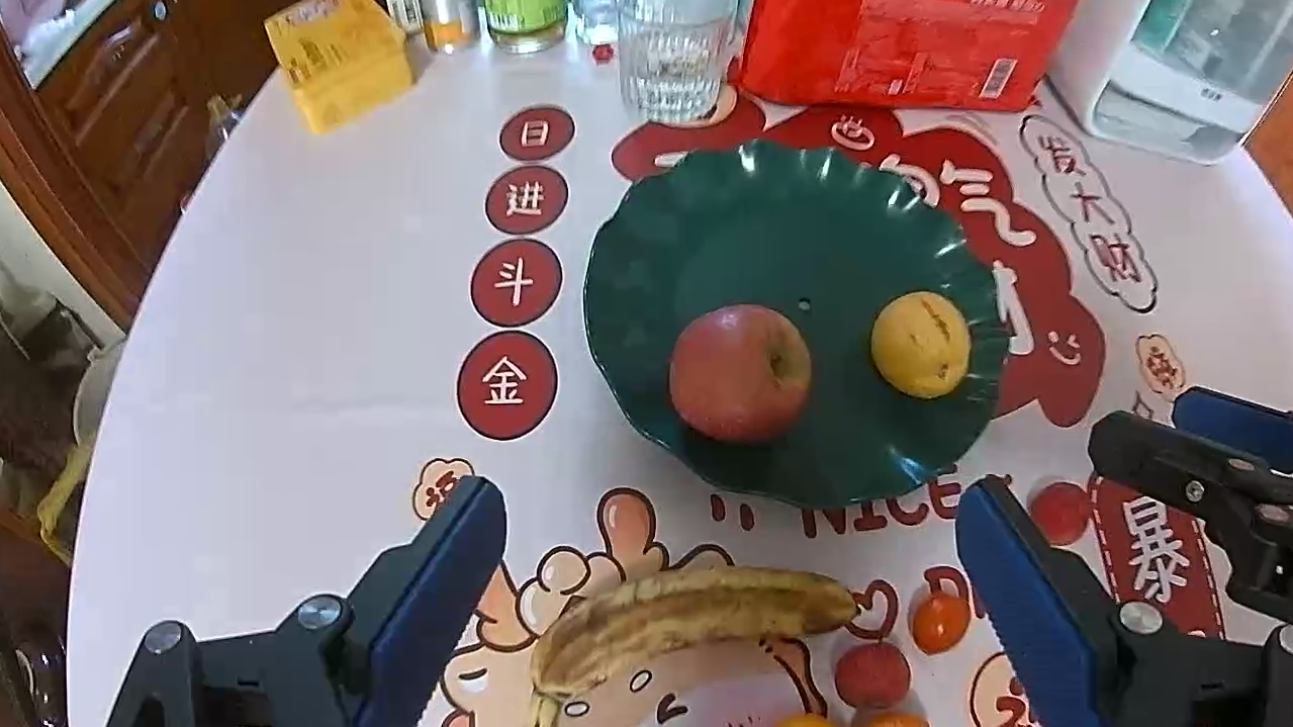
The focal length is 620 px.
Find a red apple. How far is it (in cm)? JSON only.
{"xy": [739, 375], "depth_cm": 26.8}
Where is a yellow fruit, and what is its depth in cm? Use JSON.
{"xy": [922, 343], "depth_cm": 29.7}
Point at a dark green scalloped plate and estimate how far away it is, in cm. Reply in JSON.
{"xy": [727, 229], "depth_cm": 37.9}
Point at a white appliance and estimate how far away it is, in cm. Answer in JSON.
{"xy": [1203, 8], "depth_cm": 38.7}
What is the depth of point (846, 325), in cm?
35.1
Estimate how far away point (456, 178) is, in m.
0.394
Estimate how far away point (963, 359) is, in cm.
30.6
